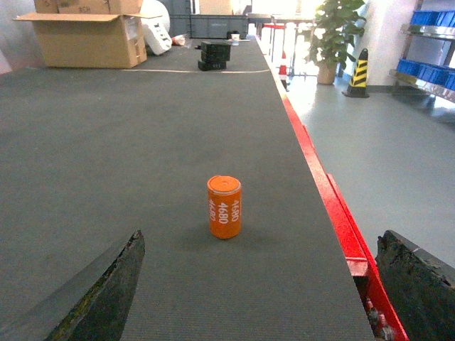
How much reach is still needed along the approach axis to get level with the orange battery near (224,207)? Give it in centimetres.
The forward distance from the fingertips along the tool axis to the orange battery near (224,207) is 22.7 cm.
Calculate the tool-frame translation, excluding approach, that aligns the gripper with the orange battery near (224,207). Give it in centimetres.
To line the gripper up with the orange battery near (224,207) in its own frame, it should move 2.3 cm to the left and 15.2 cm down.
